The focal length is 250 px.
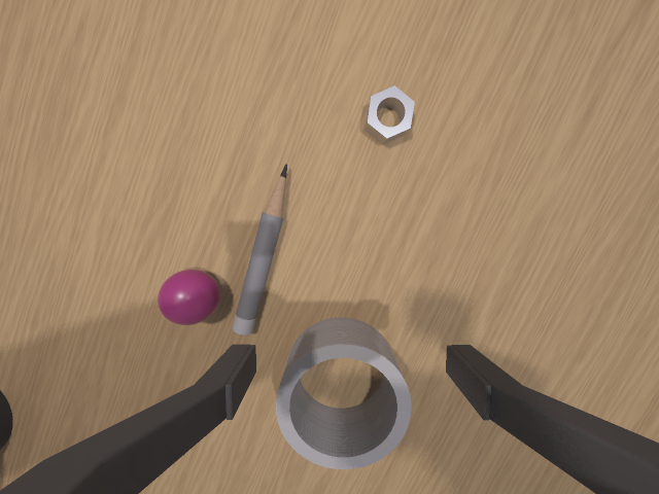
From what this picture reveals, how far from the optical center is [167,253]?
0.22 meters

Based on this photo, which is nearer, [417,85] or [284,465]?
[417,85]

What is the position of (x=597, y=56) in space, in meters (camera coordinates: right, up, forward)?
(0.207, 0.147, 0.196)

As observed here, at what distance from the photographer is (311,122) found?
0.20 metres

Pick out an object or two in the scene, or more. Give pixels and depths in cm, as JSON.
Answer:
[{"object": "nut", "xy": [395, 104], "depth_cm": 19.3}, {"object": "marker", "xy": [261, 259], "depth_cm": 19.9}, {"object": "ball", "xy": [188, 296], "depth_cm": 18.0}]

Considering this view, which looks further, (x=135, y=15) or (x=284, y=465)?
(x=284, y=465)

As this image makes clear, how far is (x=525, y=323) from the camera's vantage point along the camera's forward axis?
0.22 metres

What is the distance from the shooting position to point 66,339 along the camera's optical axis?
0.744 ft

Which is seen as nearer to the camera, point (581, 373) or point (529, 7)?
point (529, 7)

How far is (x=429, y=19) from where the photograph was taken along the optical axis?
19.5cm

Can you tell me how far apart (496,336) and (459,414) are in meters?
0.08

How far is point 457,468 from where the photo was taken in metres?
0.24

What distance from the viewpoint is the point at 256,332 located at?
224 mm

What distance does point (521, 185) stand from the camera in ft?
0.68

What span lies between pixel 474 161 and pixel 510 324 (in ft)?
0.47

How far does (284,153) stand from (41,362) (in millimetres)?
288

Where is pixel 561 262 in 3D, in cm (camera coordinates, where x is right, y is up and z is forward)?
(19.5, -1.3, 21.4)

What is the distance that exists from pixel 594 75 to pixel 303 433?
1.155ft
